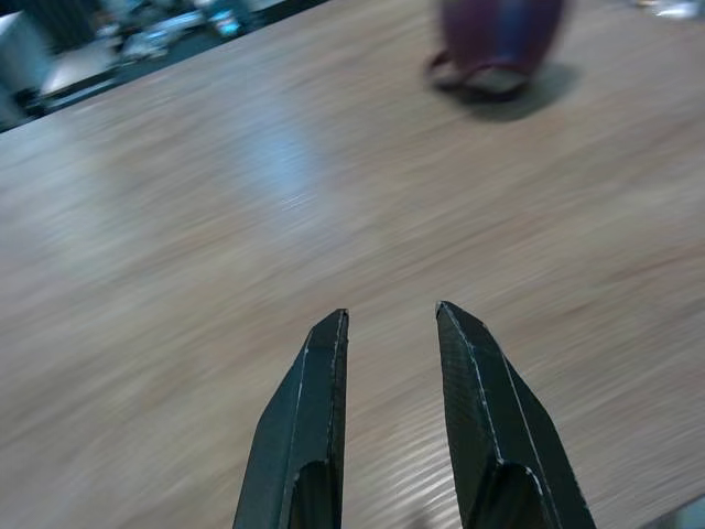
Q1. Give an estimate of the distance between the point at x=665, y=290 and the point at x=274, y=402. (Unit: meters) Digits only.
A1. 0.179

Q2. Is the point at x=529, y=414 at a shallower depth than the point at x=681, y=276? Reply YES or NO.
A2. YES

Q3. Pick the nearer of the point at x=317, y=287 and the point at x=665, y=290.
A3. point at x=665, y=290

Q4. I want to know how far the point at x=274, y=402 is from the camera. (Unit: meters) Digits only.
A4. 0.077

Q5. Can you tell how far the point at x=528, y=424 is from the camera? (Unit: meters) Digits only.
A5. 0.069

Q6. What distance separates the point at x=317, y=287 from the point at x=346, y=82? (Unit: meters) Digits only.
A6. 0.234

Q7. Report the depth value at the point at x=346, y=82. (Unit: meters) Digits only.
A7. 0.392

